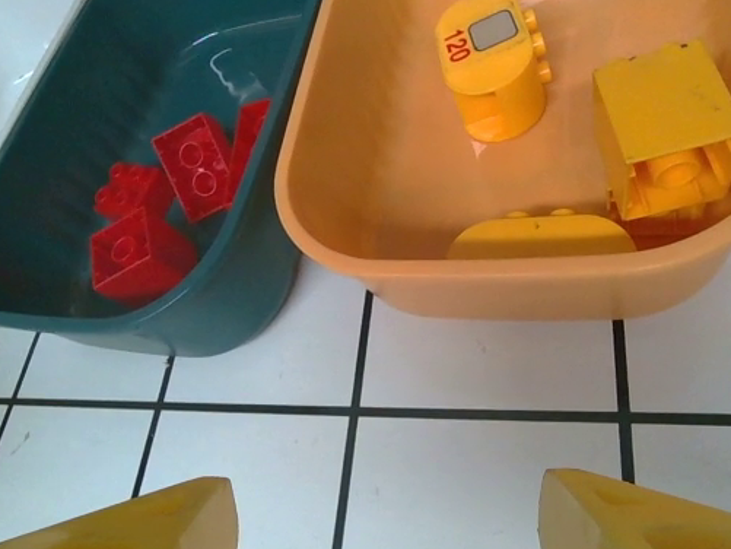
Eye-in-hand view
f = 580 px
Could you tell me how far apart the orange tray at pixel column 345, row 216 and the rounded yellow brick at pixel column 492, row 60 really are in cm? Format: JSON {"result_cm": 8.8}
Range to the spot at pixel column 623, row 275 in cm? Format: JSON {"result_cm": 15.1}
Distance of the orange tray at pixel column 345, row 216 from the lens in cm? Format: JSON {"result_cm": 24.5}
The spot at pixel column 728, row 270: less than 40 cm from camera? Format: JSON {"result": true}
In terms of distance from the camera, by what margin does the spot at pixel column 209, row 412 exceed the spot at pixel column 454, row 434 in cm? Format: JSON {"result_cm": 4.5}
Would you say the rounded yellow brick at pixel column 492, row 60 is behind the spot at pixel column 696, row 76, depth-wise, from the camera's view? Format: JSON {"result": true}
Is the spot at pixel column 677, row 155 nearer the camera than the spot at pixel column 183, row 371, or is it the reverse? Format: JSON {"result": "spot at pixel column 677, row 155"}
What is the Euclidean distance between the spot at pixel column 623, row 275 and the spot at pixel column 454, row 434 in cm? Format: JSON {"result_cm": 9.0}
